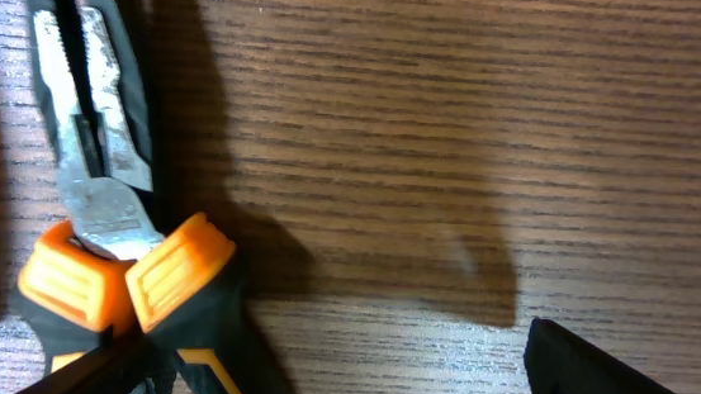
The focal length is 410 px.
how should the end effector move to reach the pliers seen at x=121, y=283, relative to itself
(in mm) -> 46 mm left; 20 mm up; 6 mm back
